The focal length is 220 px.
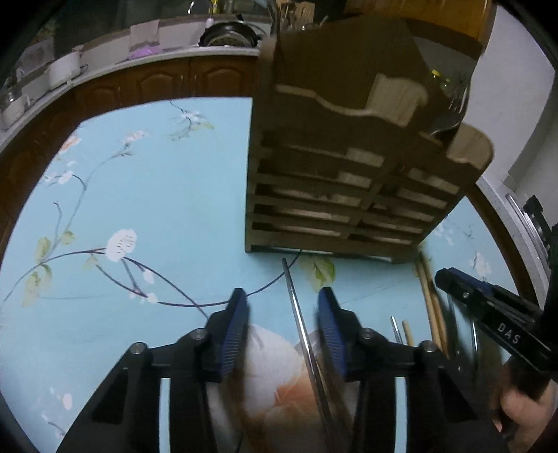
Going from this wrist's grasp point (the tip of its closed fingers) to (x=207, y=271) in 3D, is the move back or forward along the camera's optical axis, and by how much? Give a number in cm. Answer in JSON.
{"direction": "forward", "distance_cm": 2.8}

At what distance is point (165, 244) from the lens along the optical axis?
0.537 ft

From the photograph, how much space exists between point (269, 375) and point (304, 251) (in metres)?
0.105

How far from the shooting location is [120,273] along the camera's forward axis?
140 millimetres

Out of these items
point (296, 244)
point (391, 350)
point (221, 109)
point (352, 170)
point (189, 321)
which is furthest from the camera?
point (221, 109)

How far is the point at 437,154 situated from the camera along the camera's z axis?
0.299 ft

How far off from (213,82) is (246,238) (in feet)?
3.513

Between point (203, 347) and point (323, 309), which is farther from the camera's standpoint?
point (323, 309)

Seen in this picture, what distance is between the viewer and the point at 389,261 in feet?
0.644

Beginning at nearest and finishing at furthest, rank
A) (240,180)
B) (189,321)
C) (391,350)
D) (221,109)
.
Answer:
(391,350)
(189,321)
(240,180)
(221,109)

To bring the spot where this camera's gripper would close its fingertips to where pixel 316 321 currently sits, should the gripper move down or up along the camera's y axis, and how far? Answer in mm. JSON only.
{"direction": "down", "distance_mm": 27}

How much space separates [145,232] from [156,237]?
0.045 feet

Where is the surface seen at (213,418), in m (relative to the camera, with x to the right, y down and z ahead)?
(-0.043, 0.115, 0.100)

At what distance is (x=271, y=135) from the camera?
92 mm

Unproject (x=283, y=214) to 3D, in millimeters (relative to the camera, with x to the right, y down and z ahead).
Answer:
(2, -16, 141)

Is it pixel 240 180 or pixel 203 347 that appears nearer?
pixel 203 347

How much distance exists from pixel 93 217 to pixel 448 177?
0.303 m

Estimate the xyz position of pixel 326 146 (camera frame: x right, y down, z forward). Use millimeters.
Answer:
(22, -44, 97)

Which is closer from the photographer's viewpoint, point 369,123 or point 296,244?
point 369,123

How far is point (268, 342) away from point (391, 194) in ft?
0.415

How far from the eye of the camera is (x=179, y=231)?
17.3 cm

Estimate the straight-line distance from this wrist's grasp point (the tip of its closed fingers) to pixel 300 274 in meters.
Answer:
0.046

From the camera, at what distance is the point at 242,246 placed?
0.581 feet

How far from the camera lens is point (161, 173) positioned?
0.687ft

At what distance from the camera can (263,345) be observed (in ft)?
0.447

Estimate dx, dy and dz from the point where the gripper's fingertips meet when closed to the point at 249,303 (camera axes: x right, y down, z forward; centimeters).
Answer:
(-2.2, 1.2, 2.1)

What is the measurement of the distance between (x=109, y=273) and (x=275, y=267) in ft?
0.463
